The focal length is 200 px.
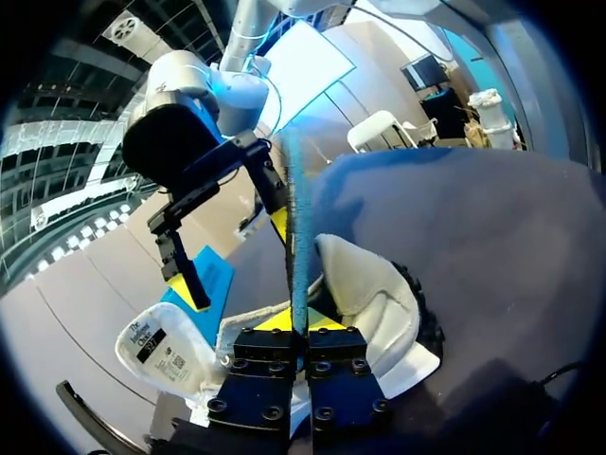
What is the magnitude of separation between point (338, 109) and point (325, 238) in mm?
2194

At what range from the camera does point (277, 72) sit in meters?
1.46

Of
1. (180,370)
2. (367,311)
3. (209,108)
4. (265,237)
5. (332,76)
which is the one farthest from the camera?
(332,76)

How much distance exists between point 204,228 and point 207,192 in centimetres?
260.1

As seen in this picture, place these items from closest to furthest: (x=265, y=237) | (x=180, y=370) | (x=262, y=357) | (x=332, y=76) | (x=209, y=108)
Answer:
1. (x=262, y=357)
2. (x=180, y=370)
3. (x=209, y=108)
4. (x=265, y=237)
5. (x=332, y=76)

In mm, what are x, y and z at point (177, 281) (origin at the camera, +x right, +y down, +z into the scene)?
(-100, 39, 136)

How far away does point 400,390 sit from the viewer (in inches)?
3.78

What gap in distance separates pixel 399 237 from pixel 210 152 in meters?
0.24

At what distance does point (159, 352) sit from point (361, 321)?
15.0 centimetres

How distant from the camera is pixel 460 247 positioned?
157 mm

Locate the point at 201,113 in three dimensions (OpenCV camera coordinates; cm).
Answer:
(-8.2, -9.7, 12.8)

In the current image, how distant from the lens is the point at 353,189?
489 mm

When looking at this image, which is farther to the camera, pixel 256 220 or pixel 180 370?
pixel 256 220

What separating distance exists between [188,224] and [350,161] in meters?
2.39

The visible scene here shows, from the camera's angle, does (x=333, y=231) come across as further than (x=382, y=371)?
Yes

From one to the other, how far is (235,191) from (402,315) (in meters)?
2.41

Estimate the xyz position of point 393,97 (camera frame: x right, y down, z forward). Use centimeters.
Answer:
(106.0, -155.1, 173.8)

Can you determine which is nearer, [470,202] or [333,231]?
[470,202]

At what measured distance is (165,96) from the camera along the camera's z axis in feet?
0.29

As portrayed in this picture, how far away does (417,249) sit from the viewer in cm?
20.5

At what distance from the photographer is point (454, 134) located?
163.1cm

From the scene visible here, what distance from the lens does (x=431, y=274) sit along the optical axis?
0.546 ft

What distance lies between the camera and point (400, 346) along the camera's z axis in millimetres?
90
